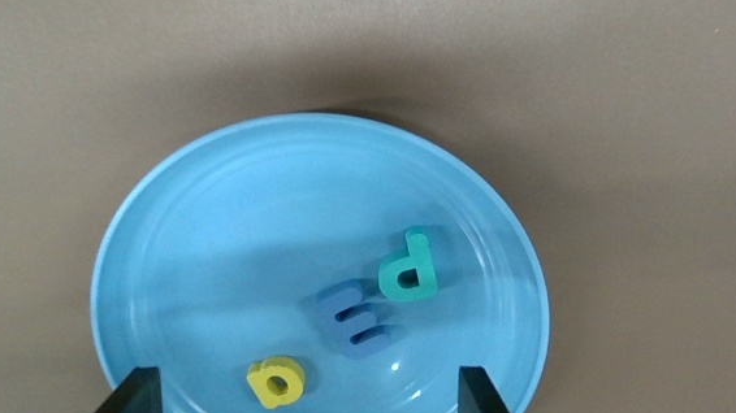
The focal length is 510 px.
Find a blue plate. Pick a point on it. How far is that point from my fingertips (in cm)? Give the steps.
Where the fingertips would meet: at (311, 377), depth ≈ 16.4 cm
Blue plate: at (271, 211), depth ≈ 22.0 cm
Ahead = object depth - fingertip depth = 22.0 - 16.4 = 5.6 cm
Right of the fingertips ≈ -2.1 cm
Down from the fingertips ≈ -5.2 cm
Total distance = sqrt(ahead^2 + right^2 + down^2) = sqrt(5.6^2 + (-2.1)^2 + (-5.2)^2) = 7.9 cm
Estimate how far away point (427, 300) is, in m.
0.23
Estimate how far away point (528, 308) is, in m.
0.21
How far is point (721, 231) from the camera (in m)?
0.22
